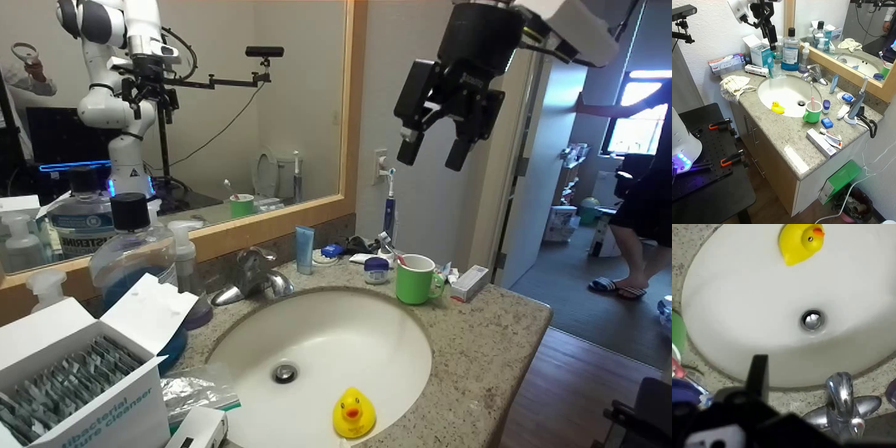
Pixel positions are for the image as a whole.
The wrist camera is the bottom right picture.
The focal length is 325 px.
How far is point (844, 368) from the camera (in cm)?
61.6
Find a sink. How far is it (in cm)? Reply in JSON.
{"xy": [747, 297], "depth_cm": 51.1}
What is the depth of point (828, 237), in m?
0.477
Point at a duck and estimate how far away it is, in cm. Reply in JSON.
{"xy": [796, 242], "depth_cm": 46.9}
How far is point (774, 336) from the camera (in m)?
0.565
